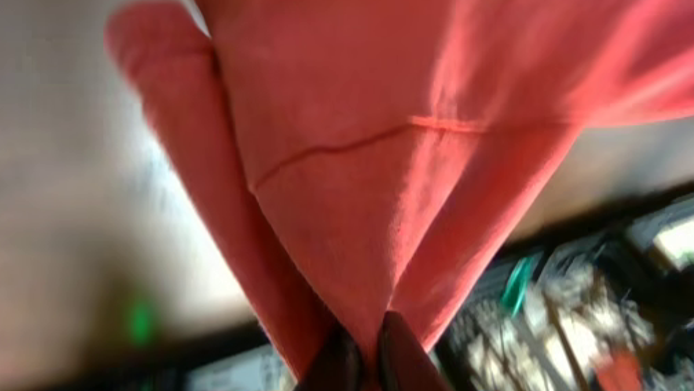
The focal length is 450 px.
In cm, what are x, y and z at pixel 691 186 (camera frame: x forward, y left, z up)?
(58.6, -47.5, 1.2)

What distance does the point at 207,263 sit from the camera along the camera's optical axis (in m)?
0.327

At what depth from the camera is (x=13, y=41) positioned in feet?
0.653

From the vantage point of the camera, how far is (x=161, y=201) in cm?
27.9

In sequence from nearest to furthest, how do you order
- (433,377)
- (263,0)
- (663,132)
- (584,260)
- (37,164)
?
1. (433,377)
2. (263,0)
3. (37,164)
4. (663,132)
5. (584,260)

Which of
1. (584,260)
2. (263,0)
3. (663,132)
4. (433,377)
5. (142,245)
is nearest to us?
(433,377)

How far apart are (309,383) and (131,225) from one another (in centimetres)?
25.2

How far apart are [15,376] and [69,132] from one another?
200 millimetres

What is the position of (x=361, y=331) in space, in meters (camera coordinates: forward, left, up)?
(0.088, -0.003, -0.026)

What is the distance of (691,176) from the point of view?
56.9 centimetres

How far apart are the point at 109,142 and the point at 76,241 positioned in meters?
0.072

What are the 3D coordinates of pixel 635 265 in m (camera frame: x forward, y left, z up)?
(0.495, -0.330, -0.080)

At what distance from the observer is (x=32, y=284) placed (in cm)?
28.1

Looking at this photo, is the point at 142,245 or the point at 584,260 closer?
the point at 142,245

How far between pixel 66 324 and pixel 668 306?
542 mm

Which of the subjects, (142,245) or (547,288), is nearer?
(142,245)

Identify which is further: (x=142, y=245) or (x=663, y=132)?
(x=663, y=132)

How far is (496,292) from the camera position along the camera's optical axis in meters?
0.493

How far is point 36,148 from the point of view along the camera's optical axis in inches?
9.12

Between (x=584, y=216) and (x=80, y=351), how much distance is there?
0.510 m

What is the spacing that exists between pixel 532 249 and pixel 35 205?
44.4 cm

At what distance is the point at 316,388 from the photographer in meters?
0.063

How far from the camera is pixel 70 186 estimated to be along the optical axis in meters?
0.251
